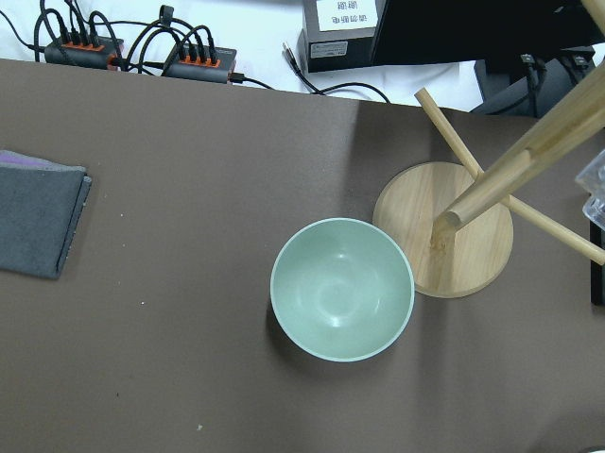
Say the depth of the point at 360,295.
a. 5 inches
b. 2 inches
c. 9 inches
d. 18 inches
Answer: d
Range to the point at 592,129?
a. 15 inches
b. 25 inches
c. 9 inches
Answer: c
Which sits in front relative to the camera, the point at 572,347 or the point at 420,121?
a. the point at 572,347
b. the point at 420,121
Answer: a
What's the z-distance of the point at 99,360 from the camera?
a. 18 inches
b. 9 inches
c. 12 inches
d. 6 inches
Answer: a
Please report the distance between the lens and the point at 147,301.
a. 18 inches
b. 32 inches
c. 58 inches
d. 103 inches
Answer: a
If I'm looking through this camera, how far away is the point at 20,91?
a. 44 inches
b. 10 inches
c. 21 inches
Answer: c
dist the point at 99,360 to the point at 360,295?
a. 11 inches
b. 6 inches
Answer: a
